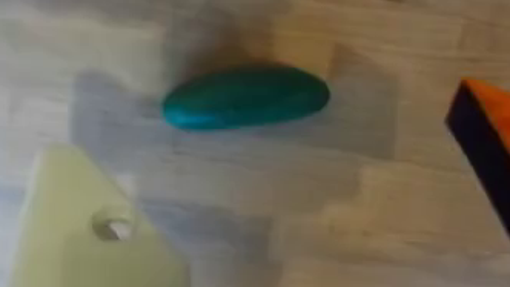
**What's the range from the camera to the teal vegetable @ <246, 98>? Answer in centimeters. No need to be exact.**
29 centimeters

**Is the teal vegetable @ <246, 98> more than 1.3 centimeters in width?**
yes

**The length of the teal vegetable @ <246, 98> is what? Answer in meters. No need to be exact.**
0.09 meters

